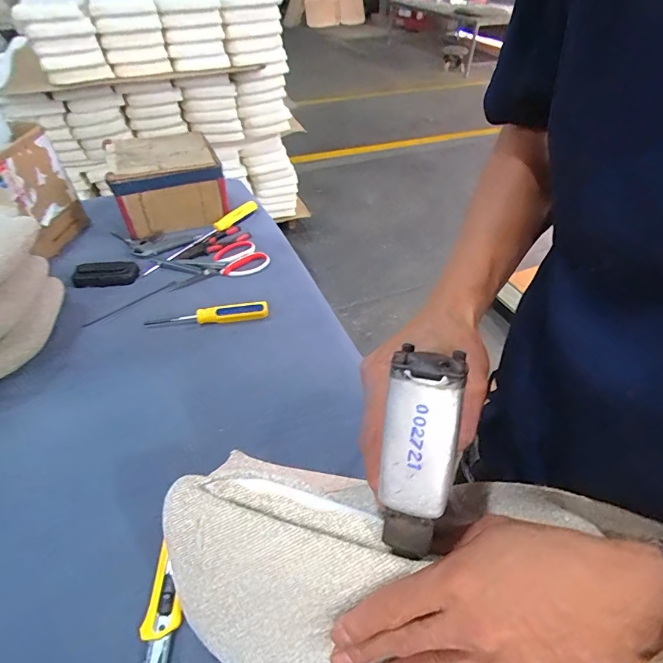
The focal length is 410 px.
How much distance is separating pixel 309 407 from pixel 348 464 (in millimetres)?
105

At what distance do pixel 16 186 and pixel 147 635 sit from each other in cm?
74.7

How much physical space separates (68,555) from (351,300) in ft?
4.991

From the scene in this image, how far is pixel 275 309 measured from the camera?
2.282ft

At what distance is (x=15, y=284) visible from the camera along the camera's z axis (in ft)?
1.764

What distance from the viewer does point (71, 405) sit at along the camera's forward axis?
54.4 cm

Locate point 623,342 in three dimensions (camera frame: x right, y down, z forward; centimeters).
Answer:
(16.5, 0.6, 23.0)

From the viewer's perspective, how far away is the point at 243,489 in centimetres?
28.9

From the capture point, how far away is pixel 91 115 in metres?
1.686

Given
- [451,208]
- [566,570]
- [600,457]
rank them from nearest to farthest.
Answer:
[566,570]
[600,457]
[451,208]

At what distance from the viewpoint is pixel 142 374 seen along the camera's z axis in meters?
0.593

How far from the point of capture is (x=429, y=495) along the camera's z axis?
0.746 ft

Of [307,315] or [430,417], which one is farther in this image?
[307,315]

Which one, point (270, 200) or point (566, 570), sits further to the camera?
point (270, 200)

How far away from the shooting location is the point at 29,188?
2.455ft

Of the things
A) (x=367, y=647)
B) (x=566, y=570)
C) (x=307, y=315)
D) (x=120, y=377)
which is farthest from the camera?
(x=307, y=315)

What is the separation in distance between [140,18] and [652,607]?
1.904 meters

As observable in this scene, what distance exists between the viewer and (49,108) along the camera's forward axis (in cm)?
159.6

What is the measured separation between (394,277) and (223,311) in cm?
140.5

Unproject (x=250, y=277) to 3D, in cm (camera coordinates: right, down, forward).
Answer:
(-15.3, -10.1, 77.1)

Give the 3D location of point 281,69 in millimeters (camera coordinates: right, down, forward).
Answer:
(-197, -1021, 1590)

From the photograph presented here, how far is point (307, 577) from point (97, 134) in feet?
6.683

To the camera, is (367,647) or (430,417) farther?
(367,647)
